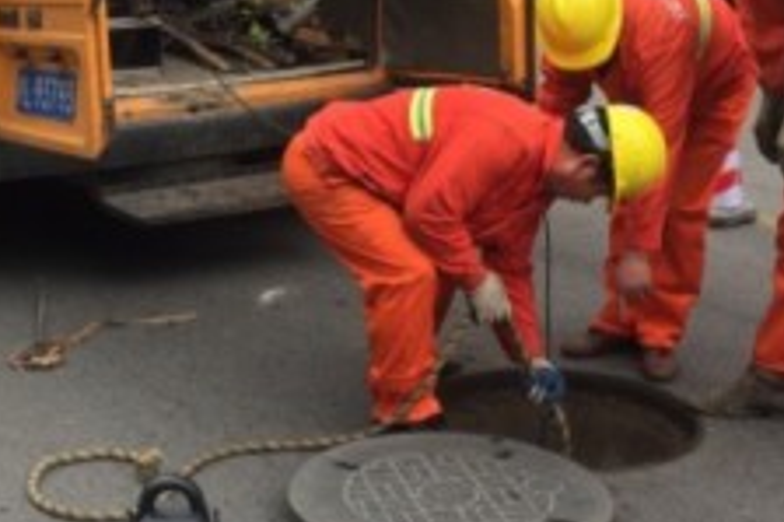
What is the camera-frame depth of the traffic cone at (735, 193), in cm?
671.9
